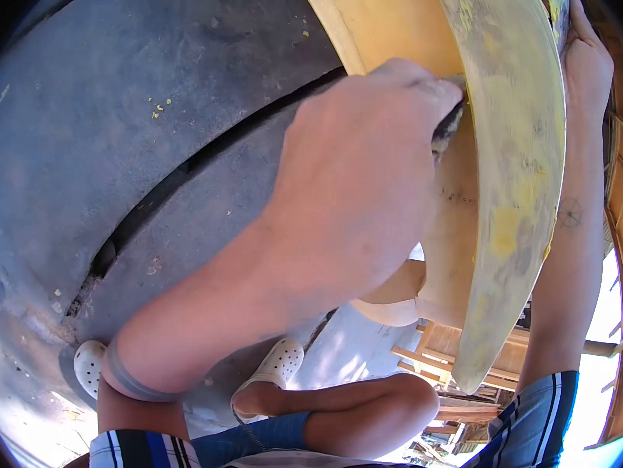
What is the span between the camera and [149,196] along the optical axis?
17.81 inches

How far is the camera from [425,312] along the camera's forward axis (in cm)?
36.4

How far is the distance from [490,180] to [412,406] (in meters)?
0.376

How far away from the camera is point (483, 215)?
13.3 centimetres

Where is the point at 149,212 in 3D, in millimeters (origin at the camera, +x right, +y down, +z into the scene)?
(-362, -52, 446)

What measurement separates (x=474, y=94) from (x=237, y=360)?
0.623 m

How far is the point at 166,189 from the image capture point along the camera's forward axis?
1.571 ft

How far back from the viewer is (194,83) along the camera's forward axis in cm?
36.1

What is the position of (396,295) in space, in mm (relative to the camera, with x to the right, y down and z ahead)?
(138, 99, 365)

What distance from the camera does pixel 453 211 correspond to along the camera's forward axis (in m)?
0.199

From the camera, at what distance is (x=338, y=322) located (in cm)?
81.4

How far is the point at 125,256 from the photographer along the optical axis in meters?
0.314

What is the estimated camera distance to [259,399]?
1.464 ft

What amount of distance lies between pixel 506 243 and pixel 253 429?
1.592 feet

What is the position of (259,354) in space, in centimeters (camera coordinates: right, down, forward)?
(-13.4, 30.5, 54.6)
